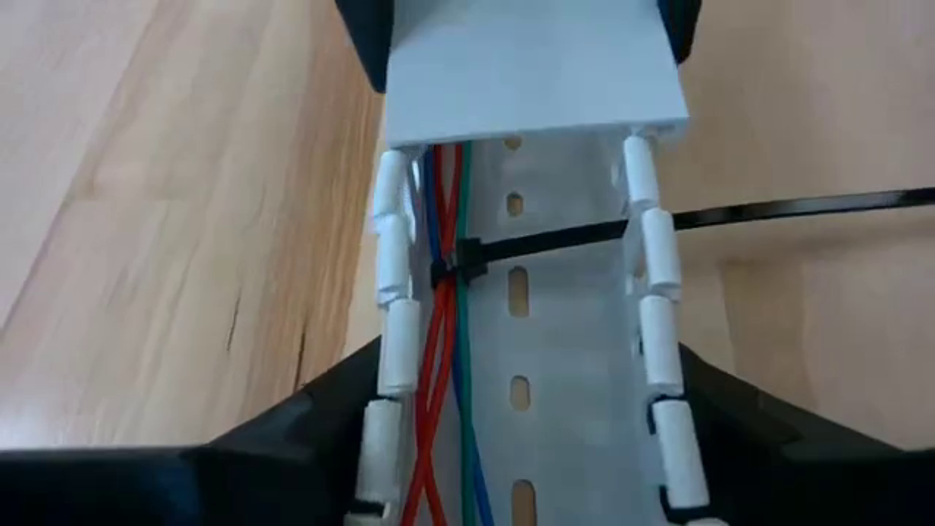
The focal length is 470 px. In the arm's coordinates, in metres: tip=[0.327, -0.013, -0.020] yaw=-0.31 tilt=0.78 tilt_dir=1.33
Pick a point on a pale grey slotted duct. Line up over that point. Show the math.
Pale grey slotted duct: at (563, 336)
Going straight down, the gripper lands at: (515, 356)
Error right in the image ≈ 0.012 m
Error up in the image ≈ 0.005 m
Image right, in the arm's axes = (cos(yaw), sin(yaw)) = (cos(-0.31), sin(-0.31)) = (0.952, -0.305)
Image up, in the arm's axes = (-sin(yaw), cos(yaw)) = (0.305, 0.952)
Move = error right · image right + error up · image up = 0.012 · (0.952, -0.305) + 0.005 · (0.305, 0.952) = (0.013, 0.001) m
Target = tip + move = (0.327, -0.013) + (0.013, 0.001) = (0.340, -0.012) m
Length of the move = √(0.013² + 0.001²) = 0.013 m
Lined up already (within 0.02 m)? 0.013 < 0.02, so yes
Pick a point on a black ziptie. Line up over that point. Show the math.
Black ziptie: at (583, 233)
Going straight down, the gripper lands at: (515, 356)
Error right in the image ≈ 0.018 m
Error up in the image ≈ 0.030 m
Image right, in the arm's axes = (cos(yaw), sin(yaw)) = (cos(-0.31), sin(-0.31)) = (0.952, -0.305)
Image up, in the arm's axes = (-sin(yaw), cos(yaw)) = (0.305, 0.952)
Move = error right · image right + error up · image up = 0.018 · (0.952, -0.305) + 0.030 · (0.305, 0.952) = (0.026, 0.023) m
Target = tip + move = (0.327, -0.013) + (0.026, 0.023) = (0.353, 0.010) m
Length of the move = √(0.026² + 0.023²) = 0.035 m
Lined up already (within 0.02 m)? 0.035 ≥ 0.02, so no
